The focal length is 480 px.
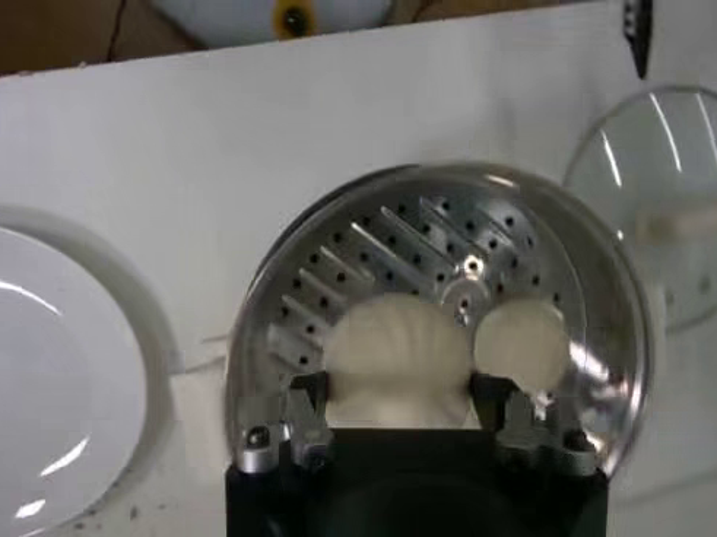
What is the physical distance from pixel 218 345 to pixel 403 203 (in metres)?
0.26

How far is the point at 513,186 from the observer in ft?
1.08

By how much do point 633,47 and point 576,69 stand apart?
0.232 ft

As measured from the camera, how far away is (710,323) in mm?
579

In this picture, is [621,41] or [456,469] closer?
[456,469]

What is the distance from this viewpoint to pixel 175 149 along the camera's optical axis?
0.47 m

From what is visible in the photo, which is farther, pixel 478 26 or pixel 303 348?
pixel 478 26

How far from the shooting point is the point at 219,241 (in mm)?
485

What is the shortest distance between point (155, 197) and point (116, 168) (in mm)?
44

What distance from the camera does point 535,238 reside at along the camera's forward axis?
0.37 m

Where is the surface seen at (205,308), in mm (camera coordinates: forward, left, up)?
(495, 156, -41)

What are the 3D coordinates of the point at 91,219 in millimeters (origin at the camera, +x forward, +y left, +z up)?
(467, 256, 47)

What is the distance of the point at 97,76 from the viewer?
0.45 m

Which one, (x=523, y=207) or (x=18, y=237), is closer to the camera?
(x=523, y=207)

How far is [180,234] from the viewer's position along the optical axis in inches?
18.92

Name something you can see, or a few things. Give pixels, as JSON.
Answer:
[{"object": "baozi", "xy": [397, 358]}]

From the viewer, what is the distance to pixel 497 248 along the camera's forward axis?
0.38m

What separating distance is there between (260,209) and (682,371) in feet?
1.81
